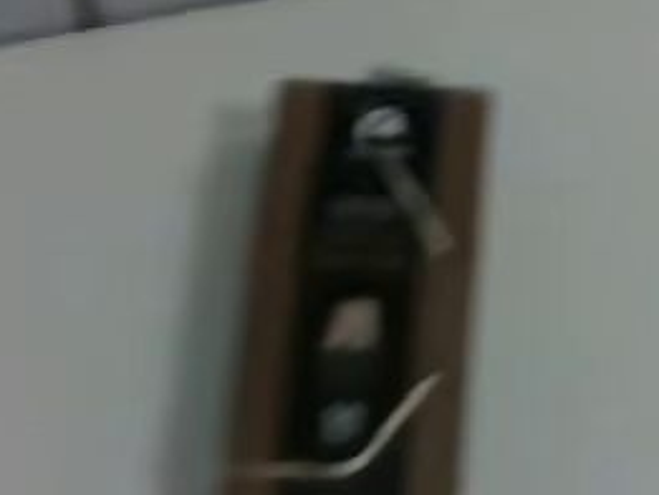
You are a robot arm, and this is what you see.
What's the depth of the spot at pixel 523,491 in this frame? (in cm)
42.6 cm
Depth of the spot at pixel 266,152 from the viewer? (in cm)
46.3 cm
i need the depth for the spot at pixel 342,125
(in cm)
42.8 cm
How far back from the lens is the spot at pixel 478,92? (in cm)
43.3 cm
